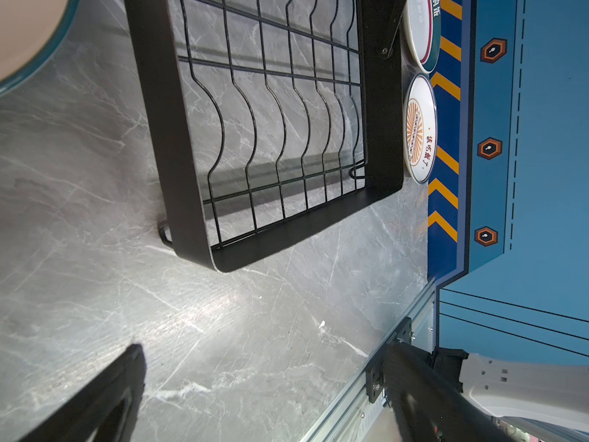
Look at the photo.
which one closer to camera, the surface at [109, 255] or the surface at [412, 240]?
The surface at [109, 255]
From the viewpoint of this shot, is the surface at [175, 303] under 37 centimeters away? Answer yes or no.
Yes
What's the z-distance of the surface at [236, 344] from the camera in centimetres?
About 23.2 centimeters
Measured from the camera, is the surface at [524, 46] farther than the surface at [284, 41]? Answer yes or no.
Yes
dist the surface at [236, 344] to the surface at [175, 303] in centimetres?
About 7.9 centimeters
